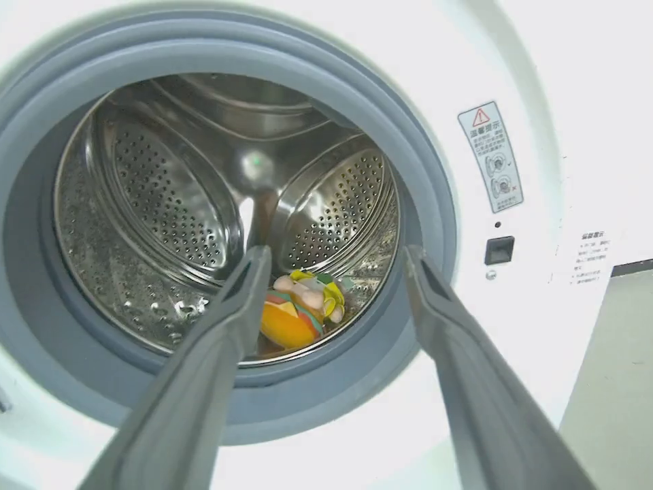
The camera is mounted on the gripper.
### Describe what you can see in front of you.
I see the open round door of a white front-loading washing machine, with colourful toy-like items, one resembling a hot dog or burger, lying in its metal drum behind my two grey gripper fingers.

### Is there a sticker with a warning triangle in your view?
Yes, a sticker with a red warning triangle is on the white front panel to the right of the round opening.

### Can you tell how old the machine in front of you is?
No, I can't tell the machine's age from this photo.

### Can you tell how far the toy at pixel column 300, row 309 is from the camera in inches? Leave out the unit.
20.3

